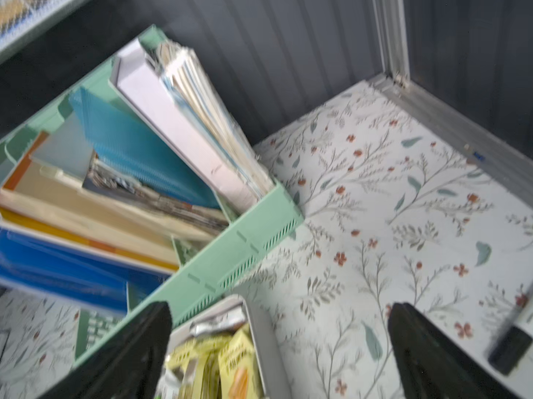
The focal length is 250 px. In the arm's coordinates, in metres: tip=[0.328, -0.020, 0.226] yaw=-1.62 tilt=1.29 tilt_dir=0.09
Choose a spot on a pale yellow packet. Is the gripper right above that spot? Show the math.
Pale yellow packet: at (237, 361)
Going straight down, the gripper lands at: (380, 393)
Error right in the picture ≈ -0.129 m
Error up in the picture ≈ 0.024 m
Picture right, in the arm's axes = (cos(yaw), sin(yaw)) = (cos(-1.62), sin(-1.62)) = (-0.049, -0.999)
Picture up, in the arm's axes = (-sin(yaw), cos(yaw)) = (0.999, -0.049)
Move = error right × picture right + error up × picture up = -0.129 × (-0.049, -0.999) + 0.024 × (0.999, -0.049) = (0.030, 0.128) m
Target = tip + move = (0.328, -0.020) + (0.030, 0.128) = (0.358, 0.108) m
Distance to move = √(0.030² + 0.128²) = 0.131 m
Lined up (within 0.02 m)? 0.131 ≥ 0.02, so no
